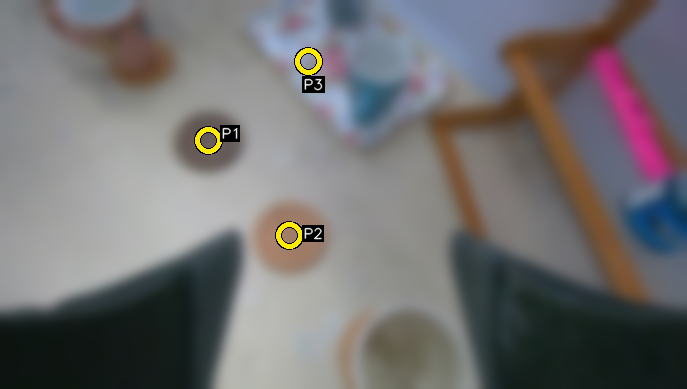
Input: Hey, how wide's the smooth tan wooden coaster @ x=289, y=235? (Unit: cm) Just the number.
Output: 9
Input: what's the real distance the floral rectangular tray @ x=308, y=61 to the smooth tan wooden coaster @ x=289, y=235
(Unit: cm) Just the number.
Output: 28
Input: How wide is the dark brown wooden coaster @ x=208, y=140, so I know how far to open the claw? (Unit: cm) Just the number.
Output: 9
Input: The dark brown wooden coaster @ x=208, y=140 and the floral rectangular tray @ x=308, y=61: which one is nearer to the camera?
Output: dark brown wooden coaster
